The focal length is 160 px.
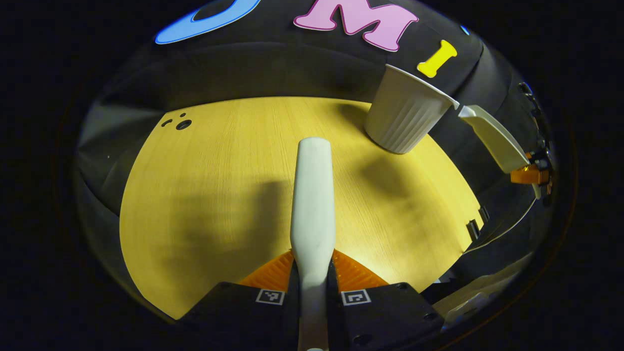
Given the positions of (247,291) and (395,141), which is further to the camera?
(395,141)

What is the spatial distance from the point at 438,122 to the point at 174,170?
854mm

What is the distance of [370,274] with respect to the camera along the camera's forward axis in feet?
0.28

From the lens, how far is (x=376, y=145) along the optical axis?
38.6cm

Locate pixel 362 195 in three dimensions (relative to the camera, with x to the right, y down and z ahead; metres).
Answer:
(0.093, 0.040, 0.281)

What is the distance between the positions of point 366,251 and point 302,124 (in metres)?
0.34

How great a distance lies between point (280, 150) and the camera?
1.034 feet

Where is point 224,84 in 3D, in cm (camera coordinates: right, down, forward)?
(-25.3, -30.3, 34.4)

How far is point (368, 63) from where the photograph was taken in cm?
37.9

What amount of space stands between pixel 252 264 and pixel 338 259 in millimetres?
137

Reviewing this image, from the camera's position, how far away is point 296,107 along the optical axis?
0.43 meters

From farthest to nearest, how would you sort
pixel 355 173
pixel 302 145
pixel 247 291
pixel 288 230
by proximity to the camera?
pixel 355 173, pixel 288 230, pixel 302 145, pixel 247 291

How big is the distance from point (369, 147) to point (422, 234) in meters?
0.26

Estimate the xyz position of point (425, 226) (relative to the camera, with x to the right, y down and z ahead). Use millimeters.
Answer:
(236, 120, 257)

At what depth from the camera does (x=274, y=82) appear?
39.4 cm

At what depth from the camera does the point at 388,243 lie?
22.7cm

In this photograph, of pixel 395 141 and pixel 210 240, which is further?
pixel 395 141

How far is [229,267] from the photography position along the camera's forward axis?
0.17 meters

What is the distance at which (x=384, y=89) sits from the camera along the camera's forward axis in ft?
0.96

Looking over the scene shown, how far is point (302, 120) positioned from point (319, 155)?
0.943ft

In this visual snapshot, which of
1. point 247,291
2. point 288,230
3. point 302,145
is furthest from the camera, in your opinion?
point 288,230

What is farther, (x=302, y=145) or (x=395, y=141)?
(x=395, y=141)

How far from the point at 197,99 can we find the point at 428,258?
0.76 meters
